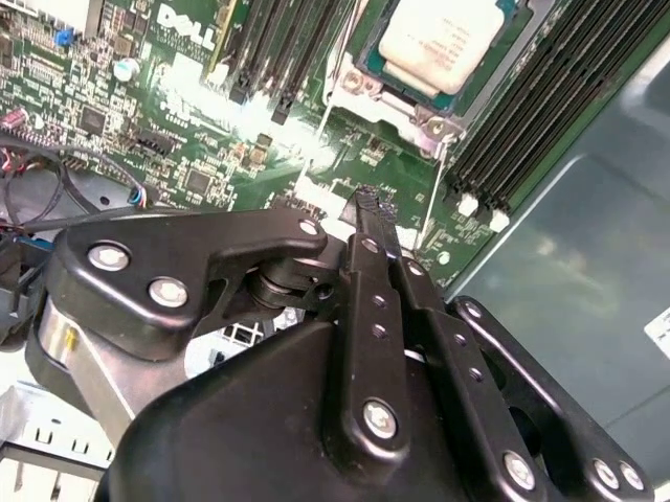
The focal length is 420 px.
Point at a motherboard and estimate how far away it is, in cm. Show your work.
Location: (238, 105)
Edges: (26, 143), (568, 143)
Span in pixels = 568 - 26 = 542 px
Actual span ≈ 27.8 cm
Distance from the camera = focal length * actual span / span in pixels = 420 * 27.8 / 542 = 21.5 cm
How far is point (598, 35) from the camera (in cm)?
18.1
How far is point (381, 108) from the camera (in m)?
0.194
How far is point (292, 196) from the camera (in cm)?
23.0
